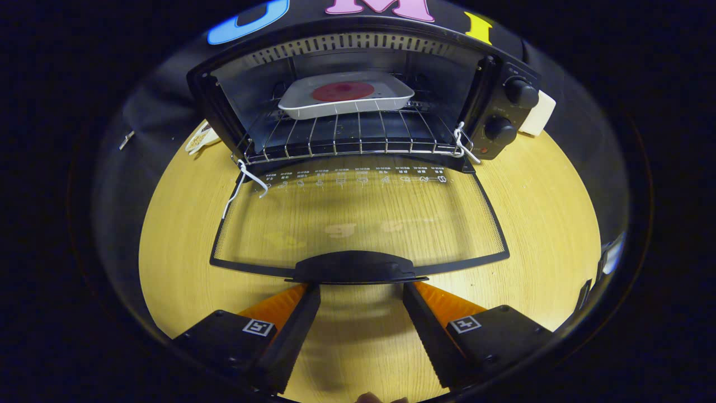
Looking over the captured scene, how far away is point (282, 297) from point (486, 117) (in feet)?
0.836

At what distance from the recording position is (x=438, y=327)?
0.071m

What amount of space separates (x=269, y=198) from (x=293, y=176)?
43 mm

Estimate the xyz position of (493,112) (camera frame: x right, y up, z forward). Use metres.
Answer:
(0.130, 0.110, 0.122)

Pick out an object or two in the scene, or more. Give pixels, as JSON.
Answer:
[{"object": "wooden table", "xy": [537, 213]}, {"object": "wire rack", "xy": [352, 137]}, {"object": "door handle", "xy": [354, 268]}, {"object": "toaster oven", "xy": [358, 101]}]

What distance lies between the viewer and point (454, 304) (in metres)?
0.091

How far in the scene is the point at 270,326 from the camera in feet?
0.207

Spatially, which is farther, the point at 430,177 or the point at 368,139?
the point at 430,177

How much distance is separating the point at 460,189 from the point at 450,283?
0.126 m

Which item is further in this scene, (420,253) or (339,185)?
(339,185)

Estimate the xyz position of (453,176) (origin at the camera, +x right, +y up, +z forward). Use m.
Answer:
(0.115, 0.048, 0.210)

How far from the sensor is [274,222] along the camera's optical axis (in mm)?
186

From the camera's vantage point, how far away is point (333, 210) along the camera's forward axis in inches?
7.57

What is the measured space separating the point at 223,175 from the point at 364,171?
8.82 inches

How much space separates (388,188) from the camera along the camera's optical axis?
0.204 meters

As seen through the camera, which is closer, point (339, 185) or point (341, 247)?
point (341, 247)

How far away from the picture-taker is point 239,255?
16.4 centimetres

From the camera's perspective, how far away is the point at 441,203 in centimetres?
19.2
